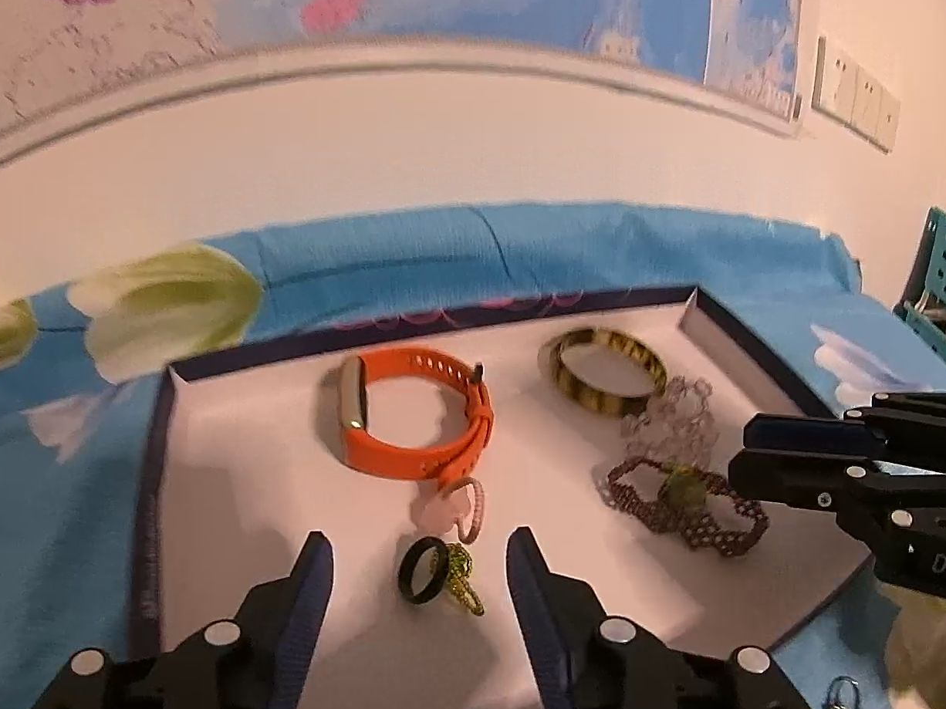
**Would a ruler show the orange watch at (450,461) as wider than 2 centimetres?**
yes

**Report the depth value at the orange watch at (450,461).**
approx. 169 millimetres

